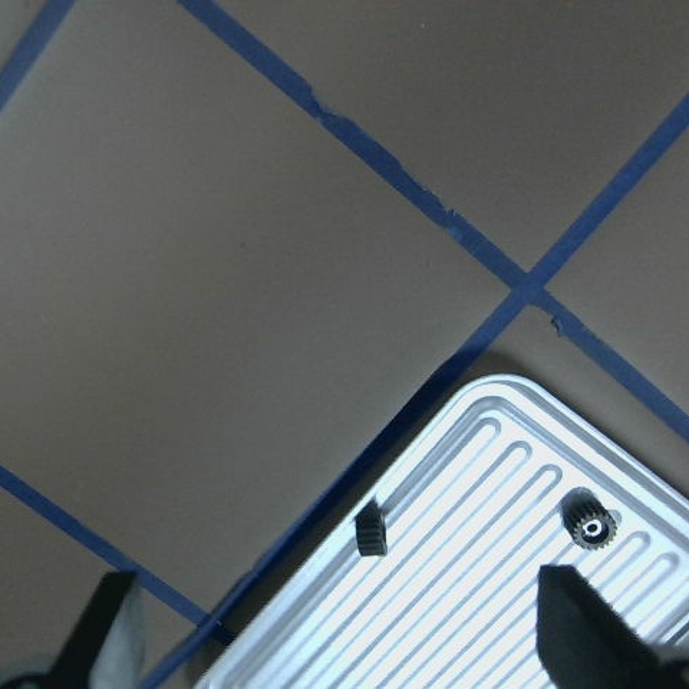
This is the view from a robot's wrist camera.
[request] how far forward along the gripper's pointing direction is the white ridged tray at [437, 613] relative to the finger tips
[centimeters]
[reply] Approx. 17.9 centimeters.
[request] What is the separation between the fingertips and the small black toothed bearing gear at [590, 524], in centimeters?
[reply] 21.7 centimeters away.
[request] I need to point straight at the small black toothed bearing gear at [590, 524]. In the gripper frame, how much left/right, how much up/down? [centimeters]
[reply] It's 13.6 centimeters right and 4.8 centimeters down.
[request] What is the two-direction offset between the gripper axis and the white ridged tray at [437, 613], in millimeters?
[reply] Go 67 millimeters right and 104 millimeters down.
